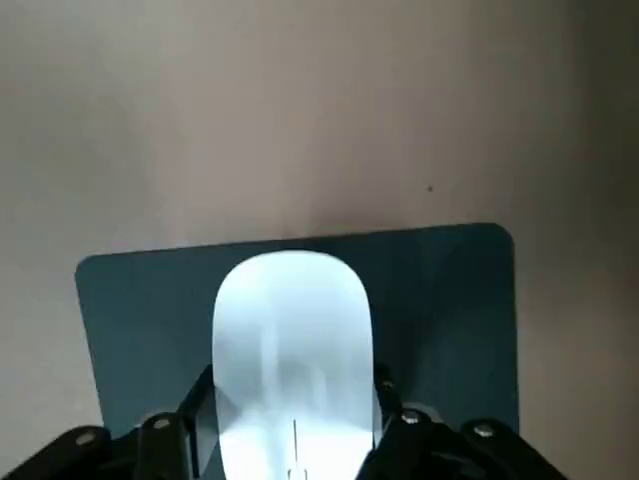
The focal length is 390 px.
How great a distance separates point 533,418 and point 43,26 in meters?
0.293

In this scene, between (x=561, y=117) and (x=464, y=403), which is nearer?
(x=561, y=117)

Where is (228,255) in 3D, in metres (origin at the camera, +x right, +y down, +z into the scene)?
(-0.044, 0.007, 0.184)

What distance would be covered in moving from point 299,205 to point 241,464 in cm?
10.9

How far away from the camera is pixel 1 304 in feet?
0.657

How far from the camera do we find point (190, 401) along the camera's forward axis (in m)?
0.119

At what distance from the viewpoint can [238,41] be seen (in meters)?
0.171

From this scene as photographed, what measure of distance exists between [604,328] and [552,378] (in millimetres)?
32

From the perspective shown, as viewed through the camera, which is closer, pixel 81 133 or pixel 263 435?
pixel 263 435

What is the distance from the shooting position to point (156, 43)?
175 mm

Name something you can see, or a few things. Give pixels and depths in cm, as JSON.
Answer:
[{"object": "mouse", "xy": [292, 341], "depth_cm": 14.4}]

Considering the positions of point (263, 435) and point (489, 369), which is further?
point (489, 369)

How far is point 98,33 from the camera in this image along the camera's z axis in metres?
0.177

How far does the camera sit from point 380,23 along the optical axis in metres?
0.164

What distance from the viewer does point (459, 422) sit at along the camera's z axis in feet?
0.600

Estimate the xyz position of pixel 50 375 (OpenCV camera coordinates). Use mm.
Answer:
(-143, 71, 203)

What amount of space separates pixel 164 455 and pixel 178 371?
11.2 cm

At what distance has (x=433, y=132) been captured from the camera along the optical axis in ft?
0.549
